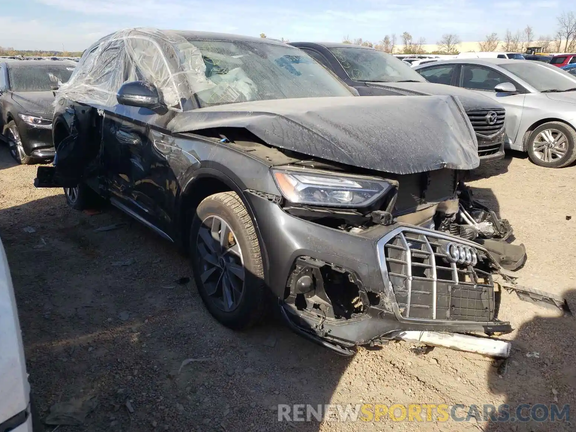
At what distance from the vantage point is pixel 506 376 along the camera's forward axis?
2457 millimetres

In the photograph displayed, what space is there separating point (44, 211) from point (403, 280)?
469 centimetres

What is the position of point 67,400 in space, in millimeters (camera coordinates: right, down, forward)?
(-1166, 975, 2291)

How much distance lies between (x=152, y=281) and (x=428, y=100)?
2575 millimetres

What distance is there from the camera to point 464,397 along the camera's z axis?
91.3 inches

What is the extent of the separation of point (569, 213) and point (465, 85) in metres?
3.62

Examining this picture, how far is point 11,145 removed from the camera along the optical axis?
7.87 m

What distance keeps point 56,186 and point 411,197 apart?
147 inches

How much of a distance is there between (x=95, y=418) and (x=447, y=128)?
8.72 feet

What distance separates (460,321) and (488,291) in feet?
0.92

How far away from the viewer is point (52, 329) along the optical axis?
2891mm

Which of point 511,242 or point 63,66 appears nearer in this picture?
point 511,242

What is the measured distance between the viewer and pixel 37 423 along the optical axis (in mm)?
1517

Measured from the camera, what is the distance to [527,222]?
4.64 metres

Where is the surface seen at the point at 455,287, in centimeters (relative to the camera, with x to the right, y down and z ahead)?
(85, 36, 221)

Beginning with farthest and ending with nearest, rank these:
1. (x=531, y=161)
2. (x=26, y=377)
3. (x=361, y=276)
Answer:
(x=531, y=161) → (x=361, y=276) → (x=26, y=377)

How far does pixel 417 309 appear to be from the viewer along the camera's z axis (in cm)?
208

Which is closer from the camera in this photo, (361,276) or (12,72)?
(361,276)

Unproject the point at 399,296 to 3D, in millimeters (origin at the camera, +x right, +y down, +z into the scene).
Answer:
(528, 379, 2055)

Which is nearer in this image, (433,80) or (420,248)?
(420,248)

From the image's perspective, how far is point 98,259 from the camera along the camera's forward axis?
3.96 metres

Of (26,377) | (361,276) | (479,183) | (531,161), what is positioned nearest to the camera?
(26,377)

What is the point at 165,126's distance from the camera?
311 cm
